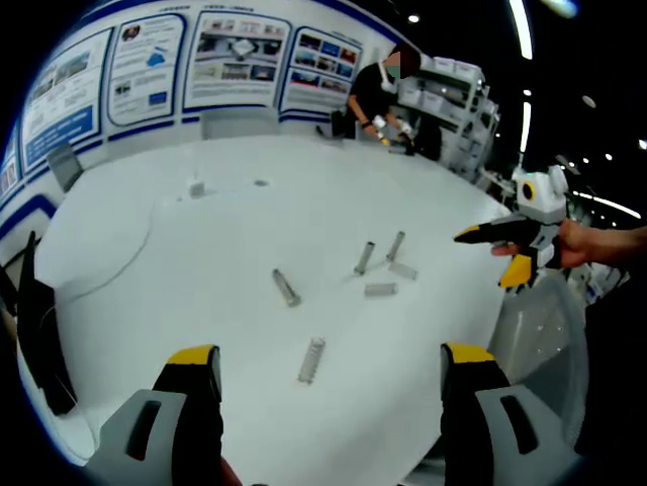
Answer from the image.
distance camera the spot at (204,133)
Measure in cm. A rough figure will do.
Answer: 77
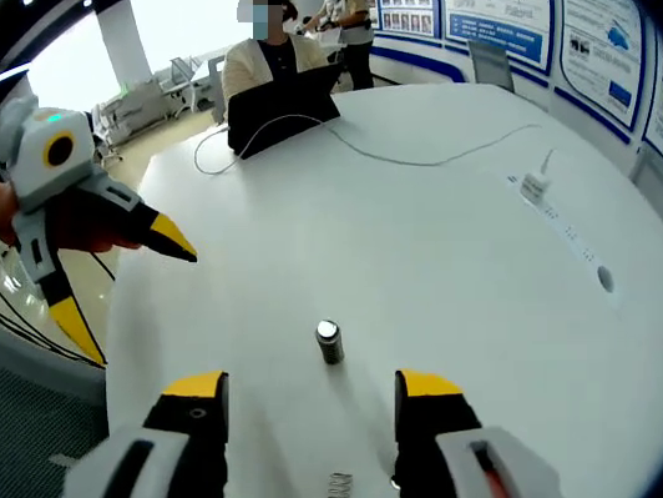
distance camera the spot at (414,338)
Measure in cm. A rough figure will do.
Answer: 20
